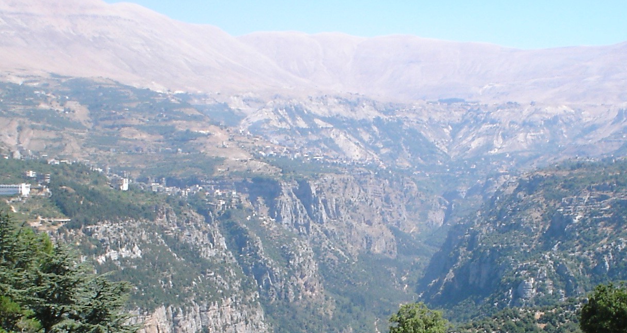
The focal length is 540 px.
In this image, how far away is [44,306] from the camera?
59.9 feet

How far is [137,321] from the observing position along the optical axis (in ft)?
76.1

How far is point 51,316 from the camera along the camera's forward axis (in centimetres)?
1840

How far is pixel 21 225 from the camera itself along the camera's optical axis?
2362 centimetres

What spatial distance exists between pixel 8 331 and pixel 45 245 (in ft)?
15.5

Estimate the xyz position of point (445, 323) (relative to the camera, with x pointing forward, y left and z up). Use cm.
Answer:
(3312, -845, -1004)

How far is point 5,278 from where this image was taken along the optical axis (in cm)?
1849

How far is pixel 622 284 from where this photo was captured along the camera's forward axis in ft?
196

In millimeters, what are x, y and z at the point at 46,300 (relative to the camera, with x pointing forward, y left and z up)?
(18340, 8916, -4544)

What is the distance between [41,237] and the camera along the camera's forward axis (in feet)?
72.8

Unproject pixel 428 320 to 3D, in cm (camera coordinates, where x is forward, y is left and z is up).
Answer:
(3173, -704, -938)

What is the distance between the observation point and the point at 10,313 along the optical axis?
1751 centimetres

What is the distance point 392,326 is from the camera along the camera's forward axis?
3230 centimetres
